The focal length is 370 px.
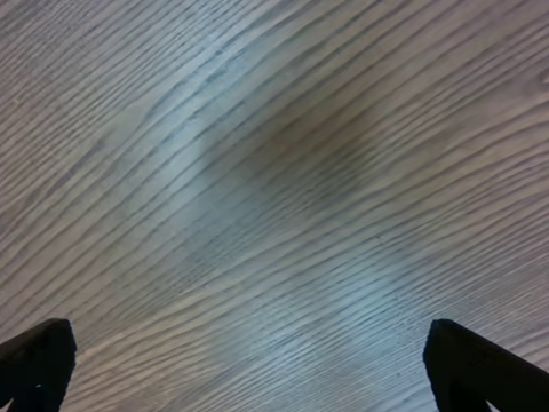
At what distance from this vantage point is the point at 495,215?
0.257 m

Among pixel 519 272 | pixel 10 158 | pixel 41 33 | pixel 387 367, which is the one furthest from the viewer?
pixel 387 367

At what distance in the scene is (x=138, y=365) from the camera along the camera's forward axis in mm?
284

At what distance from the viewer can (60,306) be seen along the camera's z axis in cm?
26.7

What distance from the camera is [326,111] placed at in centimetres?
23.3

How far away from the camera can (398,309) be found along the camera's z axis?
0.905ft

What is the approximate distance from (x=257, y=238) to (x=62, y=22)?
0.596 ft

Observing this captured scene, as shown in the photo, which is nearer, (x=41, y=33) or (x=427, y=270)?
(x=41, y=33)

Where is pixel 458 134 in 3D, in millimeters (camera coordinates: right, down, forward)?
(114, -45, 240)

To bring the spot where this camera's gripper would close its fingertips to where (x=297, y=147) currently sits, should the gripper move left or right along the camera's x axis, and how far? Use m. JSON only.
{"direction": "right", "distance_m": 0.023}

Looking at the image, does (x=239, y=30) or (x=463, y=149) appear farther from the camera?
(x=463, y=149)

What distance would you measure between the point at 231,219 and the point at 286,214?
0.037m

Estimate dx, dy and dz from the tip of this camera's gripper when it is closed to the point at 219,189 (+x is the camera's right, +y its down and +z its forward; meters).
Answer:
(-0.029, -0.045, 0.150)

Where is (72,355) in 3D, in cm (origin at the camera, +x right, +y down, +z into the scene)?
(-5.3, 4.0, 9.4)

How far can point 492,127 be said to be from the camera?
24.0 centimetres

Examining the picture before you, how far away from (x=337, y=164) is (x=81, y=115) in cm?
16.7

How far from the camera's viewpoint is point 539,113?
0.782 feet

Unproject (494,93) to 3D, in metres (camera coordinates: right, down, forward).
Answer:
(0.132, -0.068, 0.234)

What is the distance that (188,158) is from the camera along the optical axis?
23.8 cm

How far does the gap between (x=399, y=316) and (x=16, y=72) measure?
0.306 metres

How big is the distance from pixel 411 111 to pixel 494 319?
16.6 centimetres

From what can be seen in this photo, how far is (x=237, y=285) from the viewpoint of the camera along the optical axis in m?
0.266

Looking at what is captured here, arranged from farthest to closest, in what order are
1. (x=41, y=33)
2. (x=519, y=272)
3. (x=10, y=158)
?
(x=519, y=272) → (x=10, y=158) → (x=41, y=33)

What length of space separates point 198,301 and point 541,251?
0.787ft

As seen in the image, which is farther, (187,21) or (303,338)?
(303,338)

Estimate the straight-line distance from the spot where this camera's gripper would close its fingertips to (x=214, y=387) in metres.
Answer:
0.230

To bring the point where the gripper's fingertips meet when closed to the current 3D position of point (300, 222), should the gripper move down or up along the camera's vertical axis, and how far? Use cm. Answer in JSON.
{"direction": "up", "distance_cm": 2.3}
